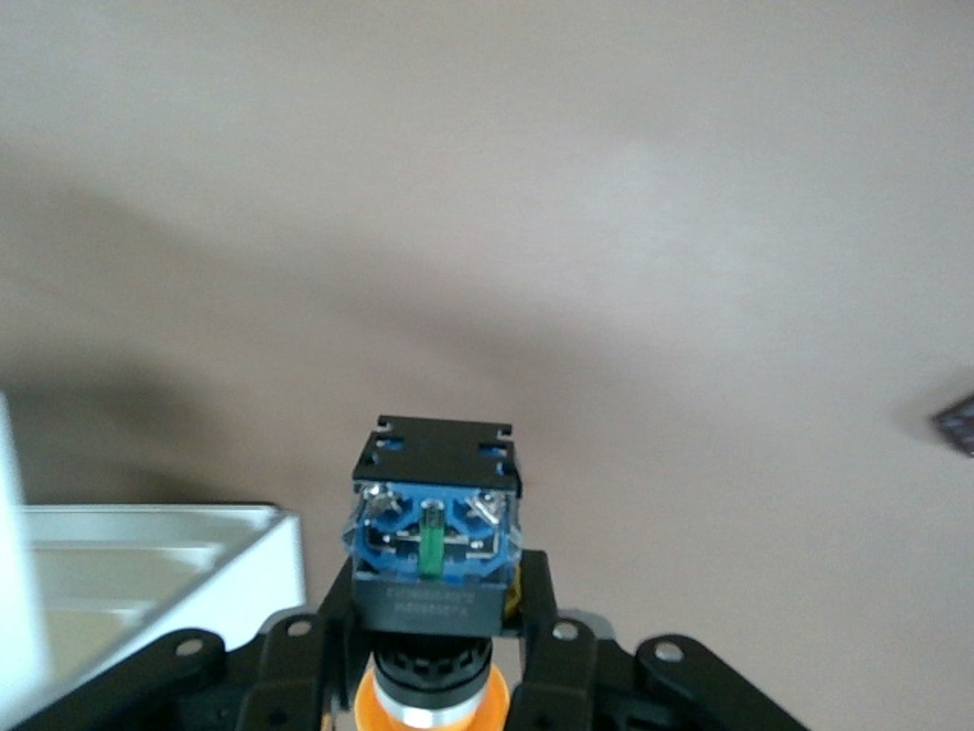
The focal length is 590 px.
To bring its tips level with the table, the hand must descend 26.8 cm.
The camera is 41.6 cm above the table.
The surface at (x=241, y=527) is 1.9 cm above the table.
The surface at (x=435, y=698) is 29.9 cm above the table.
